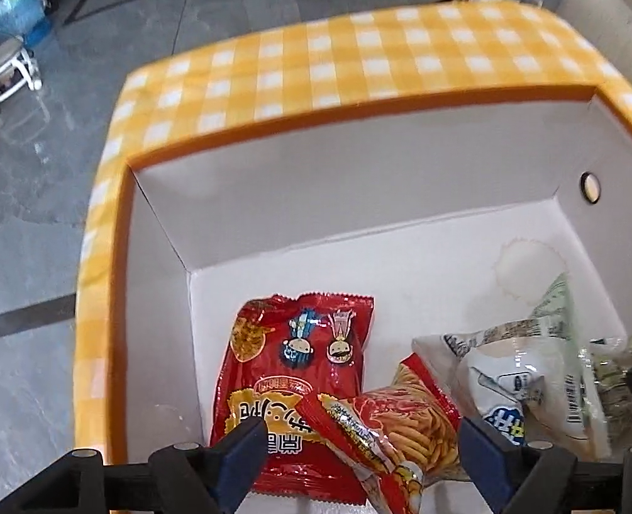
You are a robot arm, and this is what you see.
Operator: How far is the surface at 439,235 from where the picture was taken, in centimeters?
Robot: 32.0 cm
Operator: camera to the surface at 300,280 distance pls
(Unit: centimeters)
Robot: 31.2 cm
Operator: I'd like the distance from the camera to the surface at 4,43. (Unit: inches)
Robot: 52.8 in
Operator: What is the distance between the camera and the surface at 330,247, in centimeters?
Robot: 32.5 cm
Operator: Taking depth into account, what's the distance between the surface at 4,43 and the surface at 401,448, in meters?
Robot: 1.906 m
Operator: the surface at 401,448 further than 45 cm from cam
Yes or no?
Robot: No
